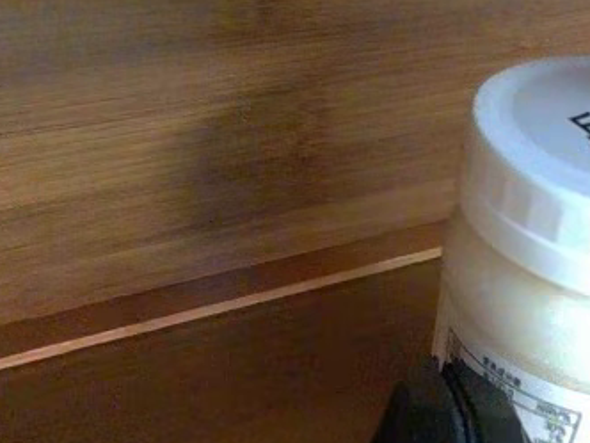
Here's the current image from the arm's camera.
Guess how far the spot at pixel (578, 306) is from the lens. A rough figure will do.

9 cm.

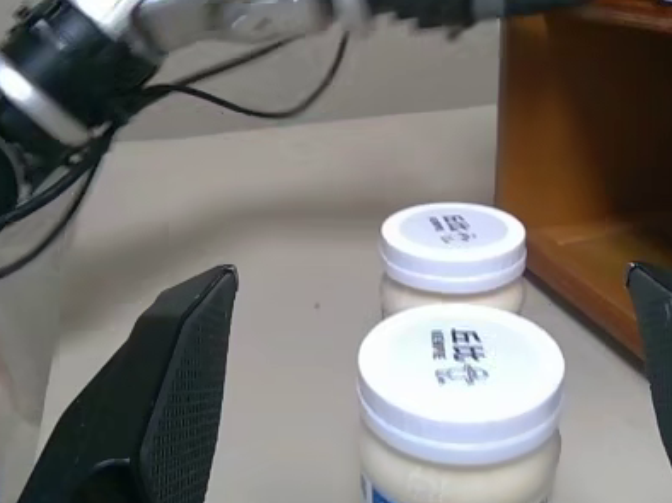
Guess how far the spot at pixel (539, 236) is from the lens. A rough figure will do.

40 cm.

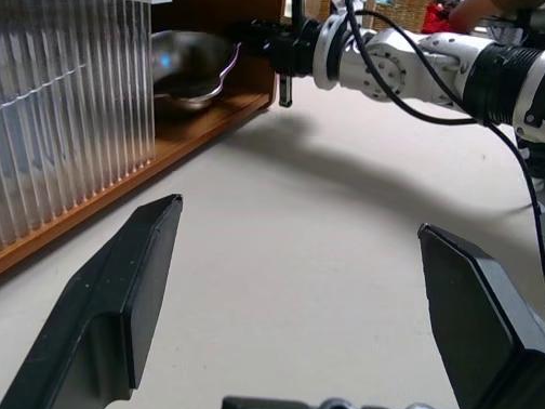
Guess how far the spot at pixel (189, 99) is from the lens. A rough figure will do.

37 cm.

